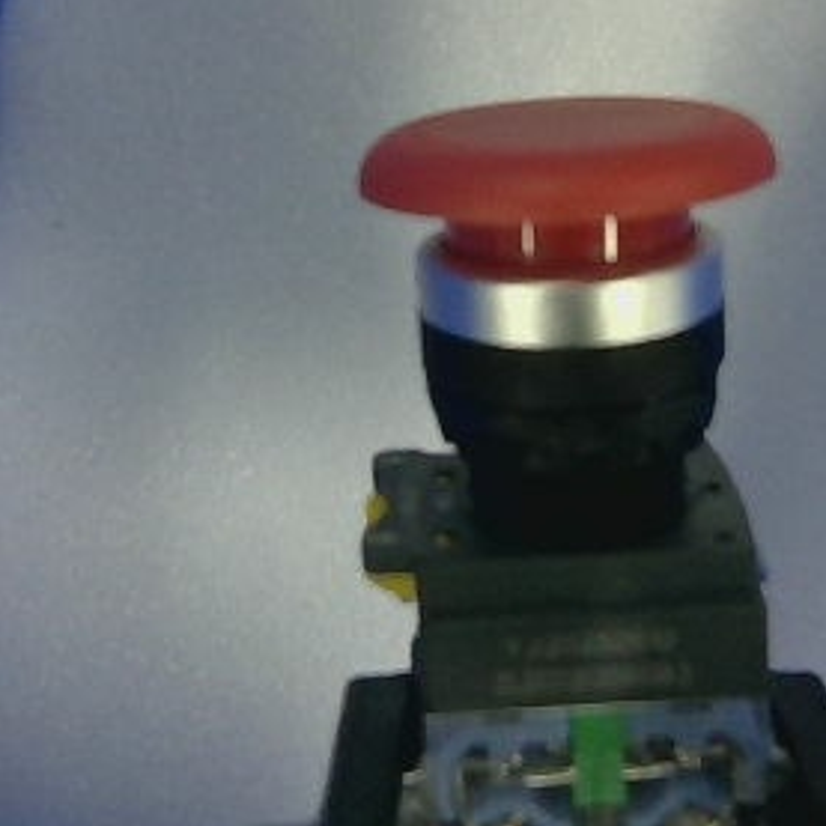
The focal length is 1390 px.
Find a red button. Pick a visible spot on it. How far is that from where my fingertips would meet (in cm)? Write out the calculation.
Where the fingertips would meet: pixel (582, 755), depth ≈ 16.0 cm
Red button: pixel (556, 183), depth ≈ 11.9 cm
Ahead = object depth - fingertip depth = 11.9 - 16.0 = -4.1 cm
Right of the fingertips ≈ -0.5 cm
Down from the fingertips ≈ -6.4 cm
Straight-line distance = √(ahead² + right² + down²) = √((-4.1)² + (-0.5)² + (-6.4)²) = 7.6 cm
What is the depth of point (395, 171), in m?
0.125
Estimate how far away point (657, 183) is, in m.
0.121
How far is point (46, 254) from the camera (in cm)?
20.2
